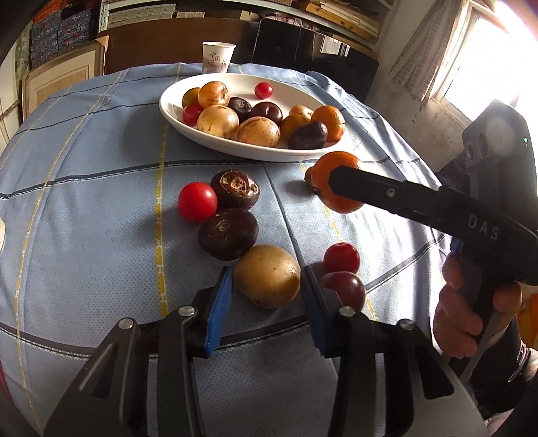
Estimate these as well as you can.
> Which is the shorter object by length in real life, the tan round fruit at (266,273) or the red tomato at (197,199)?
red tomato
> Toward the tan round fruit at (266,273), how far does the red tomato at (197,199) need to go in each camera direction: left/right, up/down, forward/back? Report lengths in inches. No need to be exact. Count right and down and forward as positive.
(+2, +2, -1)
> Does moving the tan round fruit at (266,273) to where the paper cup is mean moving it farther from the camera or closer to the camera?
farther
